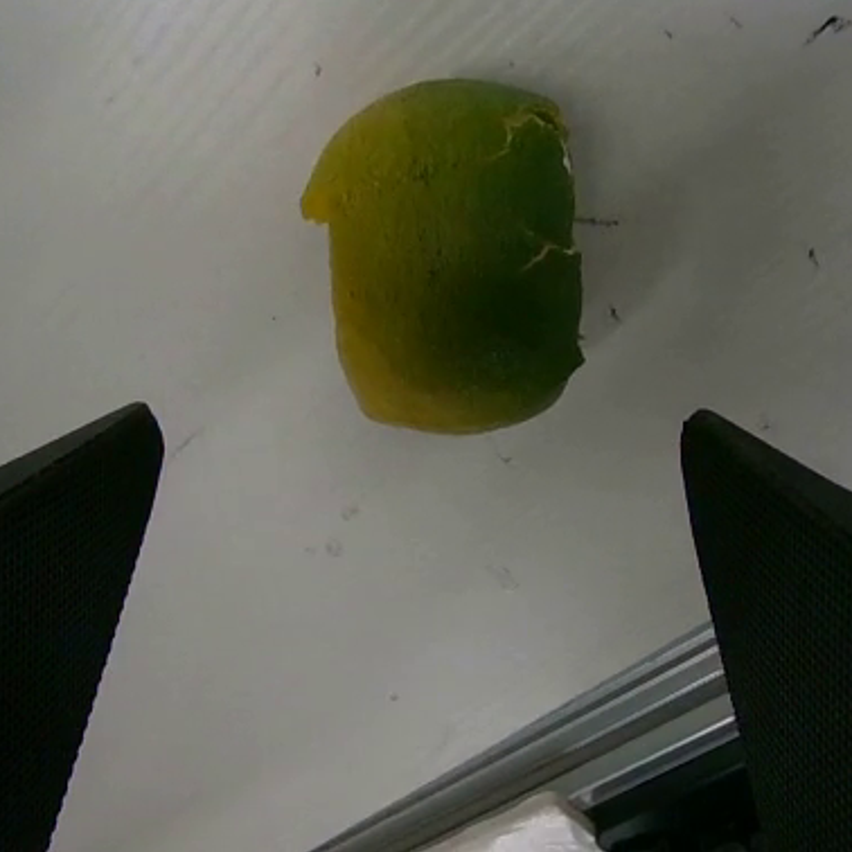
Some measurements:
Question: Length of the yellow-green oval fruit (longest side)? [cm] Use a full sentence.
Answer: The maximum extent of the yellow-green oval fruit is roughly 7.0 centimetres.

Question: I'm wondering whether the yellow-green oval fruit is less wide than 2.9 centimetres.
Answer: No.

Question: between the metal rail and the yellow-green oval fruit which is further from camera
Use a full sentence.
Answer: Ranking the metal rail and the yellow-green oval fruit by depth, the farther comes out as the metal rail.

